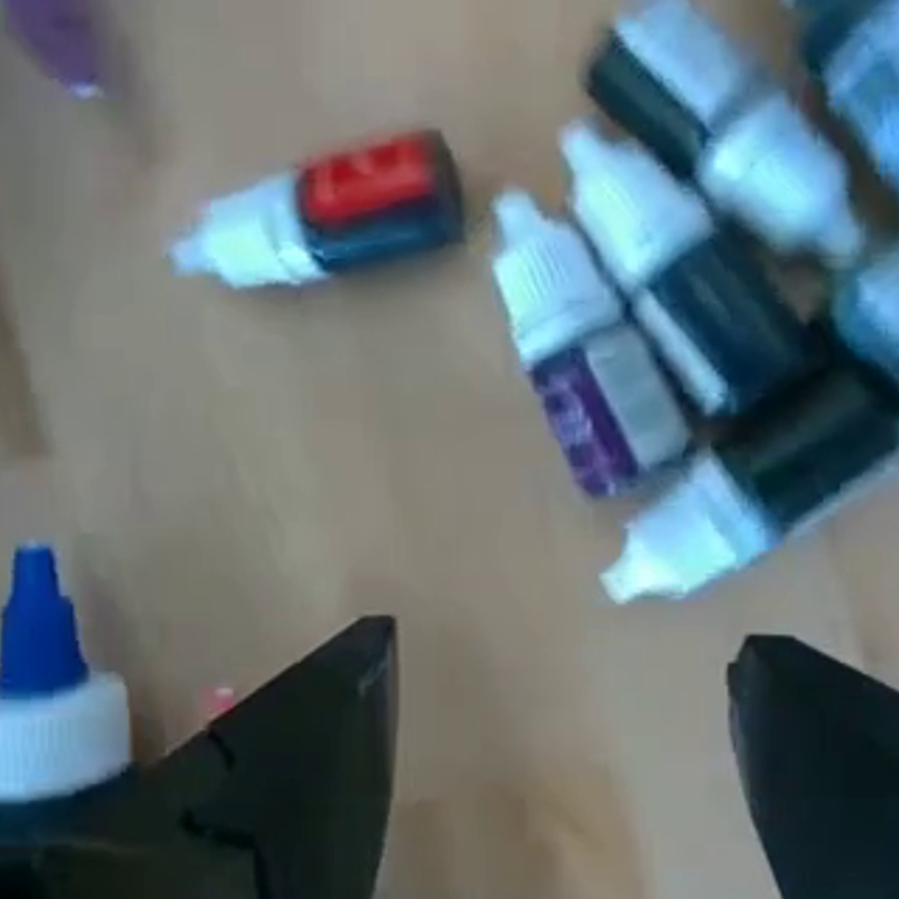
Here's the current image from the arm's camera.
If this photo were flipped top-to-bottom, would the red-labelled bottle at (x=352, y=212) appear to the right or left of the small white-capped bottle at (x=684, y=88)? Left.
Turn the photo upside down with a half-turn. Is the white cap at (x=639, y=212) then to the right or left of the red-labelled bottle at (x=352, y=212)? Left.
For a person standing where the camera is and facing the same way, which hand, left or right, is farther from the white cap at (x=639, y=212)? Left.
